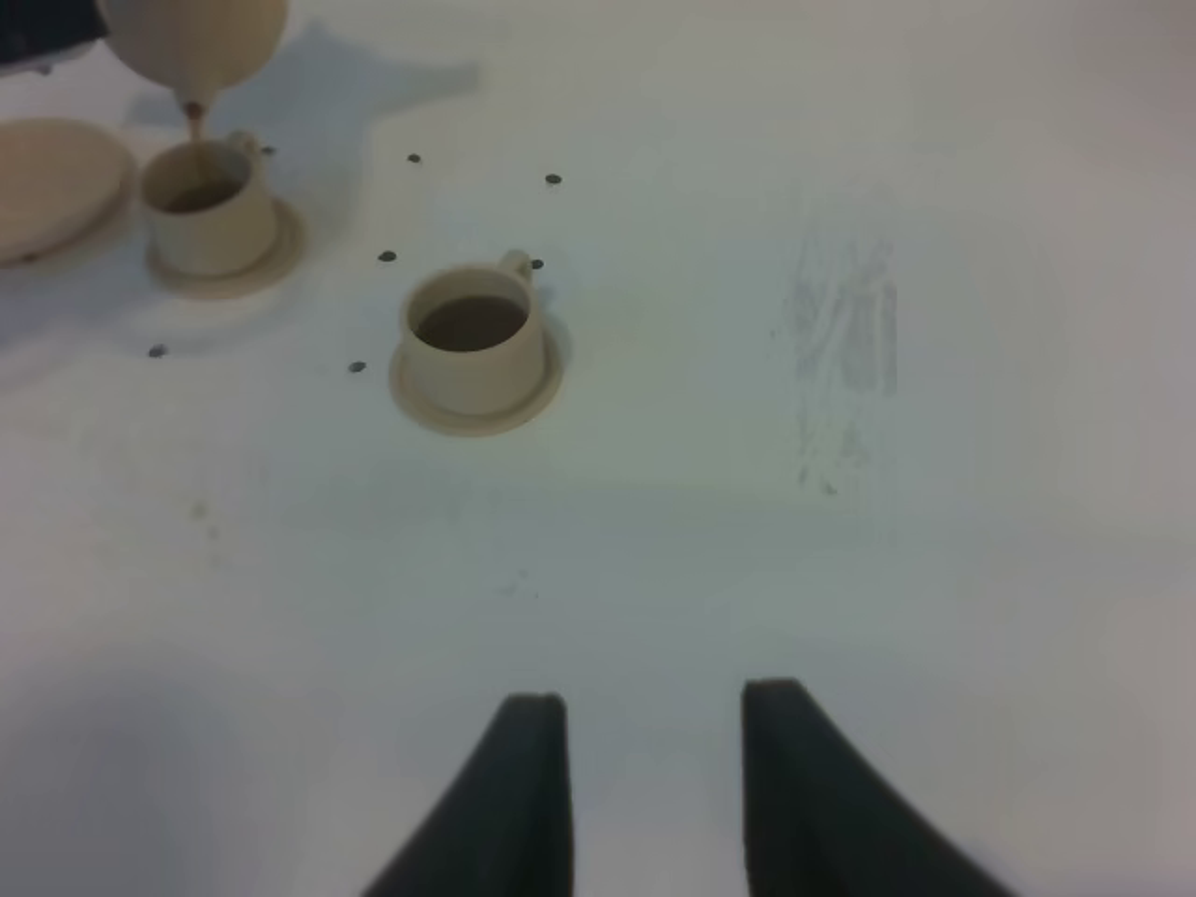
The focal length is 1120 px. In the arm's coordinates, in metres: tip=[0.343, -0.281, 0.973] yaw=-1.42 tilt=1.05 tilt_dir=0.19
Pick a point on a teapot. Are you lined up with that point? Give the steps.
Teapot: at (193, 43)
Spot straight below the gripper: below the picture
Offset right in the picture ≈ -0.179 m
Offset up in the picture ≈ 0.374 m
Picture right, in the arm's axes = (cos(yaw), sin(yaw)) = (cos(-1.42), sin(-1.42)) = (0.150, -0.989)
Picture up, in the arm's axes = (-sin(yaw), cos(yaw)) = (0.989, 0.150)
Move = offset right × picture right + offset up × picture up = -0.179 × (0.150, -0.989) + 0.374 × (0.989, 0.150) = (0.343, 0.233) m
Target = tip + move = (0.343, -0.281) + (0.343, 0.233) = (0.686, -0.048) m
Length of the move = √(0.343² + 0.233²) = 0.415 m
Lined up (within 0.02 m)? 0.415 ≥ 0.02, so no
